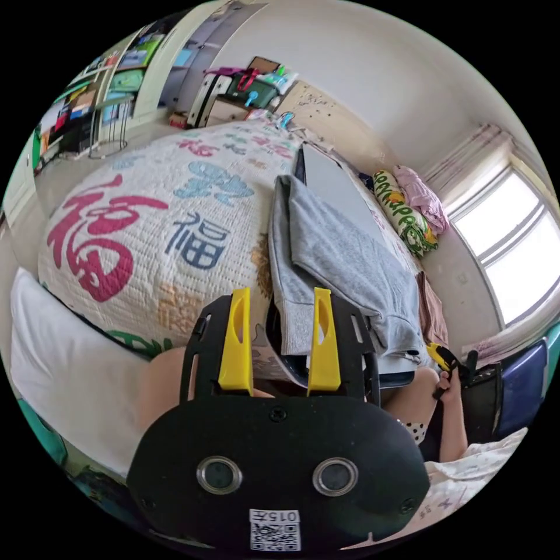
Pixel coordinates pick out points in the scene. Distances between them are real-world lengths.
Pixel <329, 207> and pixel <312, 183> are 0.20 metres apart.
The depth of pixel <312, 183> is 0.58 metres.
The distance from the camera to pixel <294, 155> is 0.79 metres.
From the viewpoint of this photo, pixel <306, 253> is 0.30 metres away.
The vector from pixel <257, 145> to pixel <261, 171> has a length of 0.32 metres.
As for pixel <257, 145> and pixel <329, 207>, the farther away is pixel <257, 145>.
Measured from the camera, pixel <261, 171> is 0.46 metres away.
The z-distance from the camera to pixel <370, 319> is 0.31 metres.
